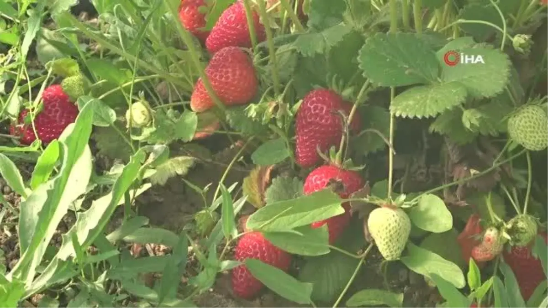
The width across the strawberry stem located at <467, 178> works out to 2 millimeters.
The green leaf located at <55, 194> has a width of 17 millimeters.
The width across the green strawberry located at <389, 231> works out to 20 millimeters.
